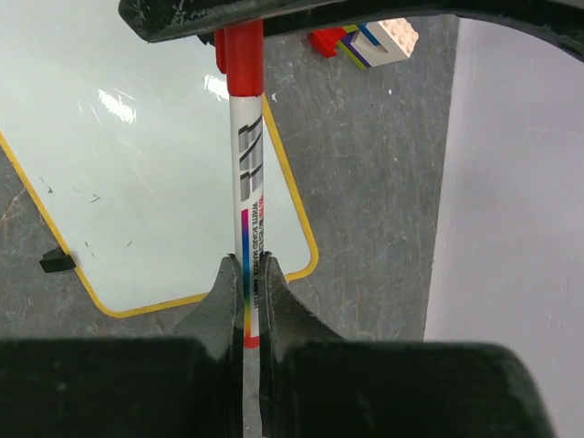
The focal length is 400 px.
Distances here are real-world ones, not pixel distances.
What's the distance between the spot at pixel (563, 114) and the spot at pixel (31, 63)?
Around 64.2 cm.
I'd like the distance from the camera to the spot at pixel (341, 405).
Roughly 3.1 cm from the viewpoint.
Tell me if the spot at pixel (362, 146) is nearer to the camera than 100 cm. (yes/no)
Yes.
